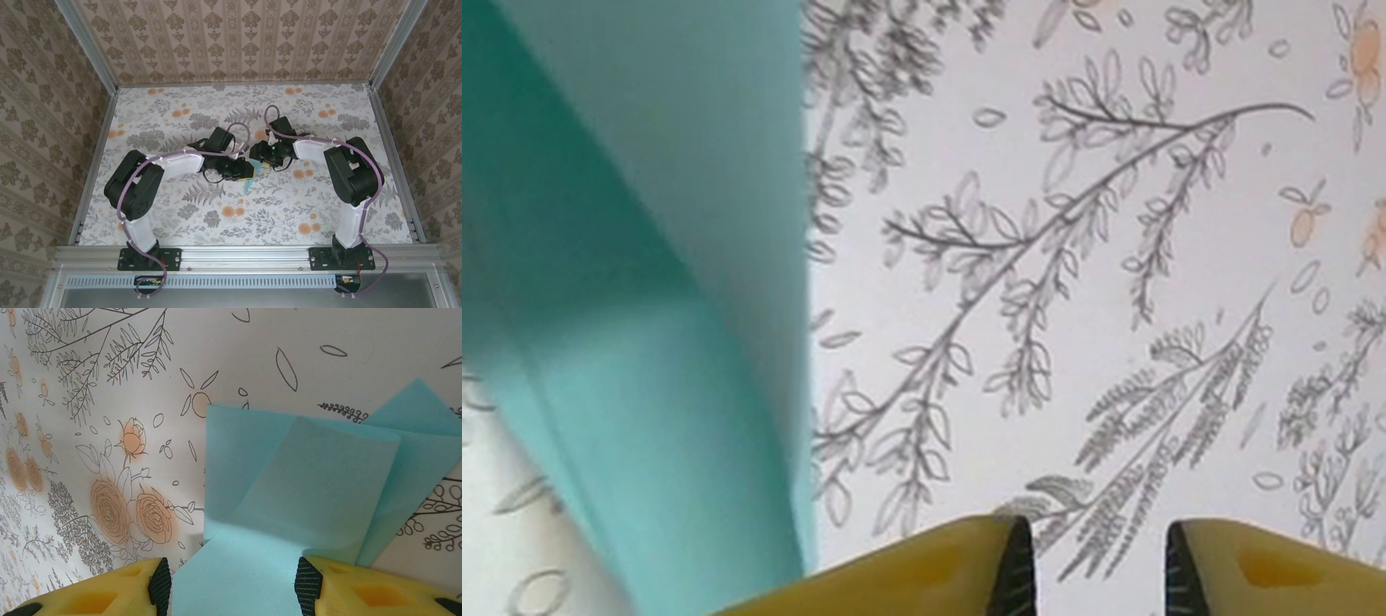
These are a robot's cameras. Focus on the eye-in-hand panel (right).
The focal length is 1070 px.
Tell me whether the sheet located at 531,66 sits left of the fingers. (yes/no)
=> yes
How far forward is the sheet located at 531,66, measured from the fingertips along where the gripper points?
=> 1.2 inches
